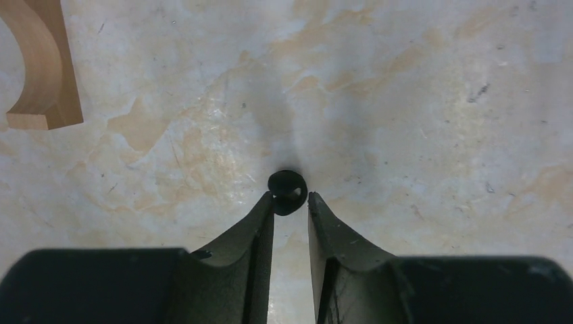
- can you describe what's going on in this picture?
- a dark gripper reaches in from the bottom, with its two tips close to a small, shiny black object. it's all on a pale, marble-looking surface with tan patches. part of a curved wooden piece shows in the top left corner.
- Depth to the small black earbud seen at (287, 192), please. I need it in mm.
- The range from the camera to the small black earbud seen at (287, 192) is 162 mm.
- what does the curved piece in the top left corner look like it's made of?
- wood, by the look of it
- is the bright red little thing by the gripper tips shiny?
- it's shiny, but it's black, not red
